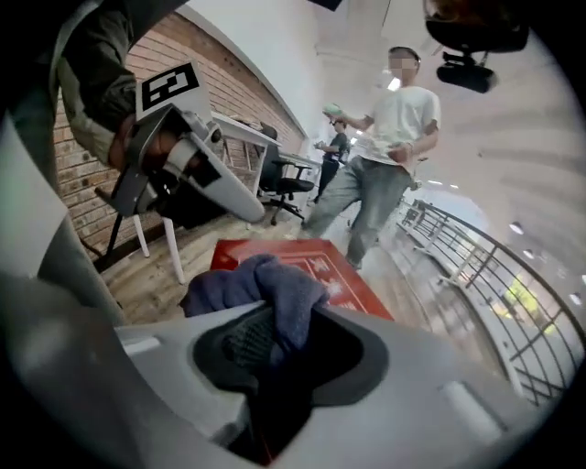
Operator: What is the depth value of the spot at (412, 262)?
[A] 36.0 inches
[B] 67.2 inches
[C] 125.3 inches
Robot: B
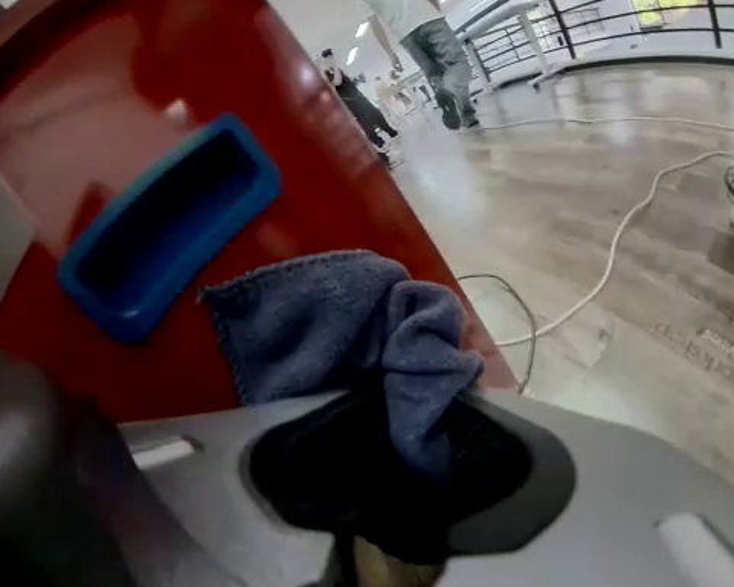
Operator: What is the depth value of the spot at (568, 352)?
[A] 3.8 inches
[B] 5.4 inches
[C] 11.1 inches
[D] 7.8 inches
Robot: C
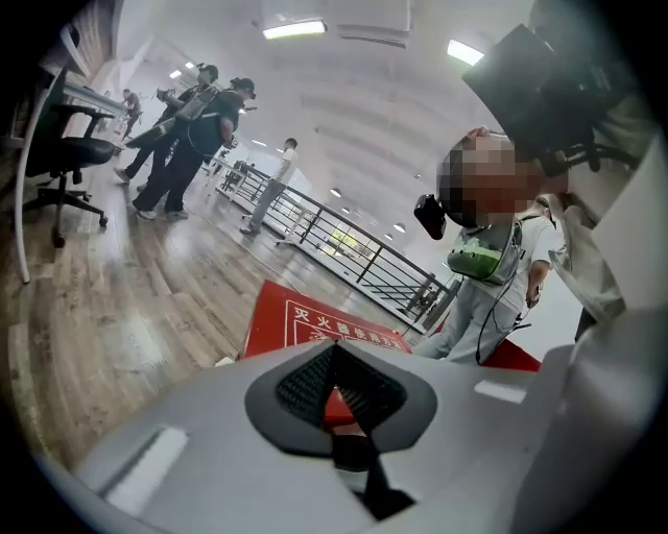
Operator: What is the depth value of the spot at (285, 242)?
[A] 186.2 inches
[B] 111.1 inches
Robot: B
